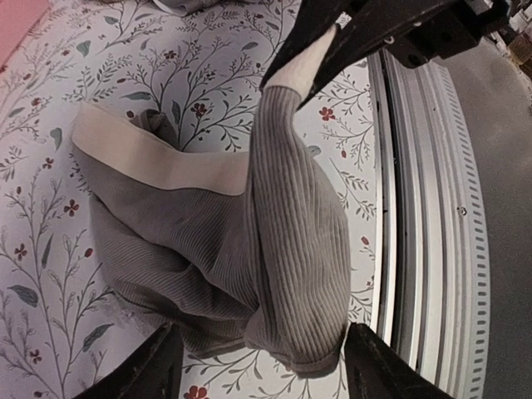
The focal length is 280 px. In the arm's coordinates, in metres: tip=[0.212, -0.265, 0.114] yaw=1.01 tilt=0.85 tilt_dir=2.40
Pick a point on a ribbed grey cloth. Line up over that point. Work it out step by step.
Ribbed grey cloth: pixel (285, 276)
Going straight down, the gripper lands at: (264, 339)
Gap right in the image ~ 0.002 m
Gap up in the image ~ 0.021 m
Image right, in the arm's axes = (cos(yaw), sin(yaw)) = (cos(1.01), sin(1.01)) = (0.532, 0.847)
Image up, in the arm's axes = (-sin(yaw), cos(yaw)) = (-0.847, 0.532)
Move = gap right * image right + gap up * image up = 0.002 * (0.532, 0.847) + 0.021 * (-0.847, 0.532) = (-0.017, 0.013) m
New position = tip + move = (0.212, -0.265) + (-0.017, 0.013) = (0.195, -0.252) m
Distance to move = sqrt((-0.017)**2 + 0.013**2) = 0.021 m
Lined up before moving (within 0.02 m)? 0.021 >= 0.02, so no
